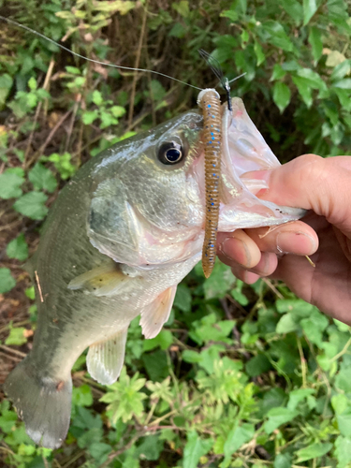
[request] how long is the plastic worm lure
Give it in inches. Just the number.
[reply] 3.9
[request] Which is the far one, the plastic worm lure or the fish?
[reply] fish
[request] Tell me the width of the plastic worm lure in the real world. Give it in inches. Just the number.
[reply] 0.3
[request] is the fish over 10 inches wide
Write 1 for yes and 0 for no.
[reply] 0
